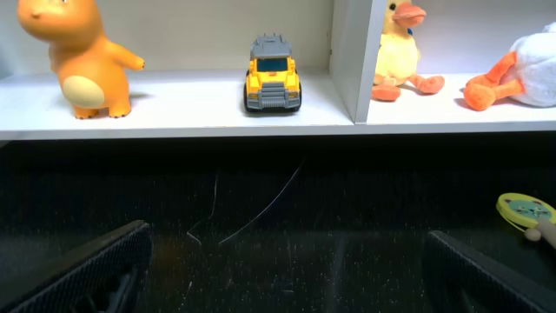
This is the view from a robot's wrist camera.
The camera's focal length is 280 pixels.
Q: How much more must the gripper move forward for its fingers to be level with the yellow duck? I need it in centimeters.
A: 29.5 cm.
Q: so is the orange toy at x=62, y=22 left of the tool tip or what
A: Yes.
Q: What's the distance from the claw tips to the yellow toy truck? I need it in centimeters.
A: 21.9 cm.
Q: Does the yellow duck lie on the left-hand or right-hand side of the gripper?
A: Right.
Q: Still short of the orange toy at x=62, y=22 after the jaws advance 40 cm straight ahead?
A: No.
